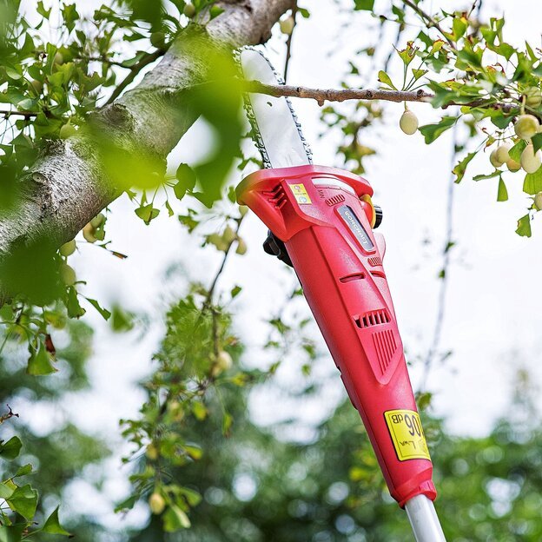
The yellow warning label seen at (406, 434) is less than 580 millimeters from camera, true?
no
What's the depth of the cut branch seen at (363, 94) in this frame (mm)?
~1165 millimeters
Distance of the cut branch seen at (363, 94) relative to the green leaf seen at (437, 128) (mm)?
~101 millimeters
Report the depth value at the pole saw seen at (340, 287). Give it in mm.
~1236 millimeters
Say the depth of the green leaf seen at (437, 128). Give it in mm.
~1102 millimeters
